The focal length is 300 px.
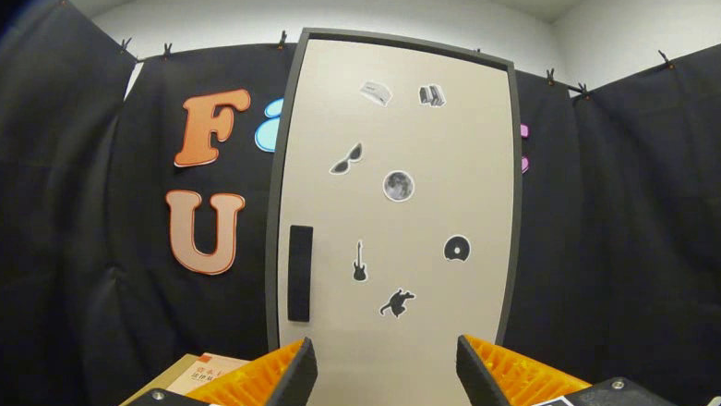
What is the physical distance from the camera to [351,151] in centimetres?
40.4

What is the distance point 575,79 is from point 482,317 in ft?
6.521

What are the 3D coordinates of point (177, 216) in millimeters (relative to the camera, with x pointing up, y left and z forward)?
(-46, 622, 895)

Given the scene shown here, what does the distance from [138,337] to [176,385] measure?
55.9cm

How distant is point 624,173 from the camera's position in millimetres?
833

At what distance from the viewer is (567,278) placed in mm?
990

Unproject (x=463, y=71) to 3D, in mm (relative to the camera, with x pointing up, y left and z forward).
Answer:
(250, -165, 434)

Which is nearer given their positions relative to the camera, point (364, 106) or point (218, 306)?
point (364, 106)

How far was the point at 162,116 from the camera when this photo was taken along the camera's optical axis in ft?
3.060

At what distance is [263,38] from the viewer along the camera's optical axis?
1.306 m

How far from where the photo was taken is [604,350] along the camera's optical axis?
0.746 m

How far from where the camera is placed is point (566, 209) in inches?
40.25

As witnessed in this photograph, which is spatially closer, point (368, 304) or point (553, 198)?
point (368, 304)

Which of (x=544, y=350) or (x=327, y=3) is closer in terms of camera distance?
(x=544, y=350)

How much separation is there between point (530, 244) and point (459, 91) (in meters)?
0.842

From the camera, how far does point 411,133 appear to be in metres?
0.414

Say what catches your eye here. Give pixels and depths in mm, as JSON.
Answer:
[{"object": "cardboard box", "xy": [202, 375], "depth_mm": 547}, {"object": "black vertical handle", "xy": [300, 272], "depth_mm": 366}, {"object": "tall shoe cabinet", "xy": [396, 241], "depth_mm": 400}]

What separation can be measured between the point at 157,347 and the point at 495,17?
107.78 inches
